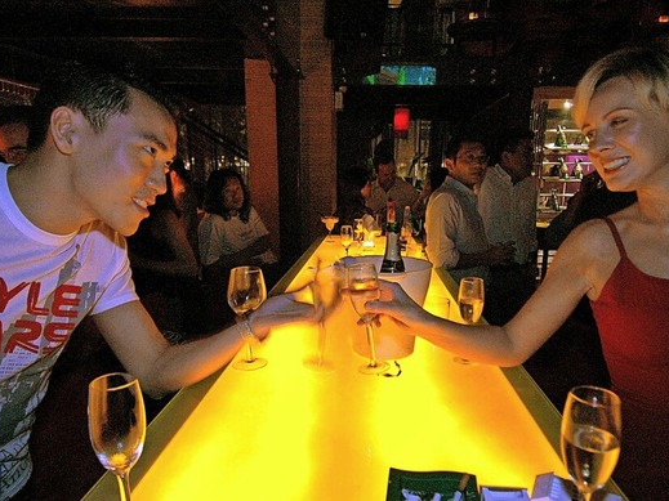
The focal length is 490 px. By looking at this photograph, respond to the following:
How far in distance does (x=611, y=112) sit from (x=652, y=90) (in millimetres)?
110

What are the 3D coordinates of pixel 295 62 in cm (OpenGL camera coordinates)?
(-53, 258, -678)

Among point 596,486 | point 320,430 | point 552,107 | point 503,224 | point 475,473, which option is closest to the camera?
point 596,486

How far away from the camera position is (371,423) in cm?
107

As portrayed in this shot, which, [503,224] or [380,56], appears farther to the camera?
[380,56]

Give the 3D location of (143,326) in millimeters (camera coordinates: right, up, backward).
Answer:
(-564, -226, -1493)

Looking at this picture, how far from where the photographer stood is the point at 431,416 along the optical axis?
109 cm

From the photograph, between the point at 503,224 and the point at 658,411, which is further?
the point at 503,224

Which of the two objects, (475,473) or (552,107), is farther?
(552,107)

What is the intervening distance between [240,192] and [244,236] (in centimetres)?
40

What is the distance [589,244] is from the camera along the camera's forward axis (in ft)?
4.66

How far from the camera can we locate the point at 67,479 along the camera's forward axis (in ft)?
8.61

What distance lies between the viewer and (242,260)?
438 centimetres

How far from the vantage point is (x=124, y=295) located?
1501 millimetres

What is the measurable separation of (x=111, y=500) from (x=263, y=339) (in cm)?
65

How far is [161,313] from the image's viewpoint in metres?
3.14

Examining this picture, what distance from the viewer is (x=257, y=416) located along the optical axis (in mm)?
1110

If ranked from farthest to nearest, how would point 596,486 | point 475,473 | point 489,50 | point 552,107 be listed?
point 552,107
point 489,50
point 475,473
point 596,486

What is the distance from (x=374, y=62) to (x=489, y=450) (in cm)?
776

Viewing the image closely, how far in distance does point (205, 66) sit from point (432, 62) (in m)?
3.91

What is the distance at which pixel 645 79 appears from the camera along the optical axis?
1.27 meters

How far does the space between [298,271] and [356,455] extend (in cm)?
174

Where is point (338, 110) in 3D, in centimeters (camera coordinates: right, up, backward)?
(7, 222, -777)
